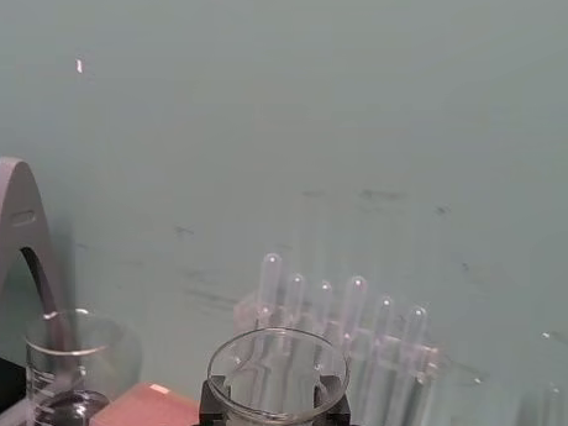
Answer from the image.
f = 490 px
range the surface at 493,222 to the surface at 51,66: 43.6 centimetres
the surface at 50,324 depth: 46.3 centimetres
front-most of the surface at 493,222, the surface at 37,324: the surface at 493,222
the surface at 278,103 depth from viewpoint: 41.3 centimetres
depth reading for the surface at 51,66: 48.4 centimetres
